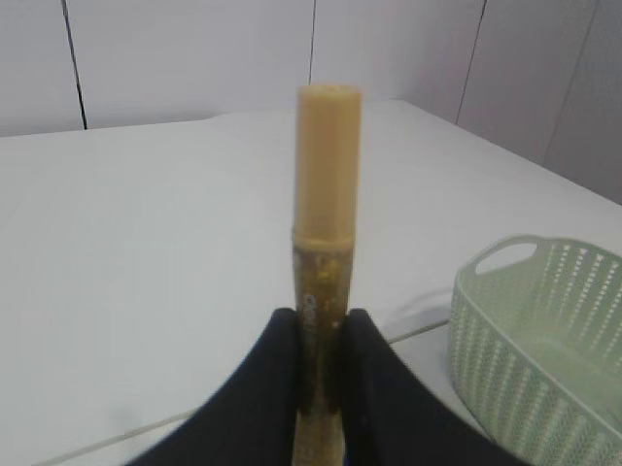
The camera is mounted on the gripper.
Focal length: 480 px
From the viewpoint of this photo, the point at (221, 341) is thirty-nine centimetres away.
The point at (583, 208) is at a depth of sixty-four centimetres.
The 3D distance between the glue stick at (327, 292) and the point at (518, 382) comes to twenty-three centimetres.
